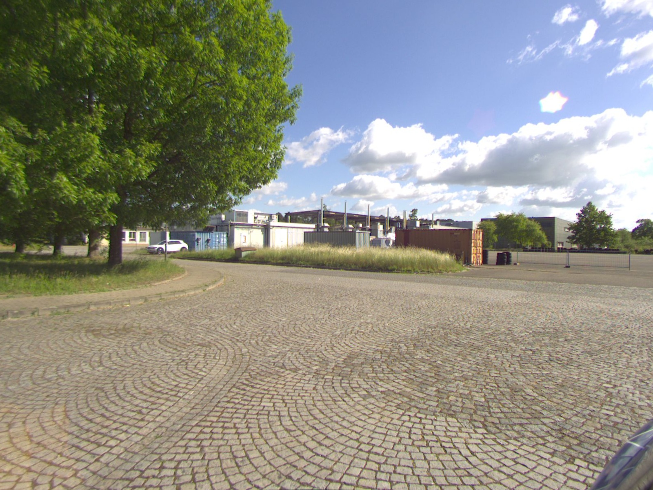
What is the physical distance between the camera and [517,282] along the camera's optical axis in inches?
647

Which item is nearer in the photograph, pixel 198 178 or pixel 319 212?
pixel 198 178

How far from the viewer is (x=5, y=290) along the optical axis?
9.12 metres

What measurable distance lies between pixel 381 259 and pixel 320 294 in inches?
544

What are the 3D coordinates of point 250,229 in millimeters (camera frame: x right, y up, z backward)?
(-10442, 2070, -55448)

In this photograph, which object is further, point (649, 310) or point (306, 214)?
point (306, 214)

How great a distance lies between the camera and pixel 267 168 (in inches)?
573

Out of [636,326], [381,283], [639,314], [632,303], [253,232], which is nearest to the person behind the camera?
[636,326]

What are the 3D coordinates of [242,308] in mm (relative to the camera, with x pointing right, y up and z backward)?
(-1865, -1356, -8974)

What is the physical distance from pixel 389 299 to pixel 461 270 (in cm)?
1433

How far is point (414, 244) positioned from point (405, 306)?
73.9ft

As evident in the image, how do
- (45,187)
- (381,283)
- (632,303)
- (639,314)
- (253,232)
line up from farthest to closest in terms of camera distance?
(253,232) → (381,283) → (632,303) → (639,314) → (45,187)

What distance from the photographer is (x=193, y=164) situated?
12075mm

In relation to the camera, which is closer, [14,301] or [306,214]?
[14,301]

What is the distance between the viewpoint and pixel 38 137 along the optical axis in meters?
8.69

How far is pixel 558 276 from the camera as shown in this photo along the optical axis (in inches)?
785

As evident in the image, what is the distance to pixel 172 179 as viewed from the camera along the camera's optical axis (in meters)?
12.5

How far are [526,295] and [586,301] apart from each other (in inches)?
61.4

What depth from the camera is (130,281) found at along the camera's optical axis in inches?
483

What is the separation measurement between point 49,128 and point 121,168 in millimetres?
1718

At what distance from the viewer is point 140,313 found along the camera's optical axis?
8.19 meters

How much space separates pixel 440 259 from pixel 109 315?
1982 cm

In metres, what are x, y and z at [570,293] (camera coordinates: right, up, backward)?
(7.43, -1.43, -12.61)
